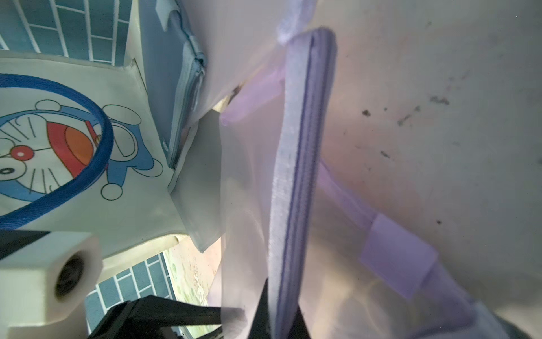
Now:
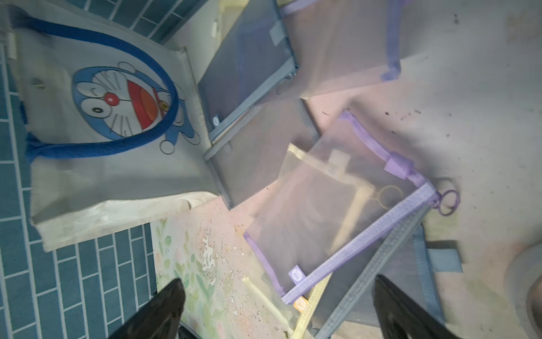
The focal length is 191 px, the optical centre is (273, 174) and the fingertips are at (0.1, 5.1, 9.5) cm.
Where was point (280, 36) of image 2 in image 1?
[164, 14]
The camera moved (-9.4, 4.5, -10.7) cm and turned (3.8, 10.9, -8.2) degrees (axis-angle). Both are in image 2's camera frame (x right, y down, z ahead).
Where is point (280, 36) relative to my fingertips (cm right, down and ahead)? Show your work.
Match in image 1: (164, 14)
Lens distortion: small
Without the rotation = (164, 14) rotated by (-3.8, -10.9, 8.2) degrees = (144, 0)
Disparity in x = 144 − 280 = -136 px
Pixels from centre = 144 − 273 = -129 px
Depth = (focal length × move right − pixels from centre × move ahead) ÷ disparity = (191 × (-9.4) − (-129) × (-10.7)) ÷ (-136) = (-1795.4 − 1380.3) ÷ (-136) = -3175.7 ÷ (-136) = 23.4 cm
Right of the camera ≈ 0.9 cm
Down from the camera ≈ -15.9 cm
From the fingertips = (right, down, depth) − fingertips = (0.9, -15.9, 23.4) − (0.1, 5.1, 9.5) = (0.8, -21.0, 13.9) cm
Is that point where the fingertips would close? no
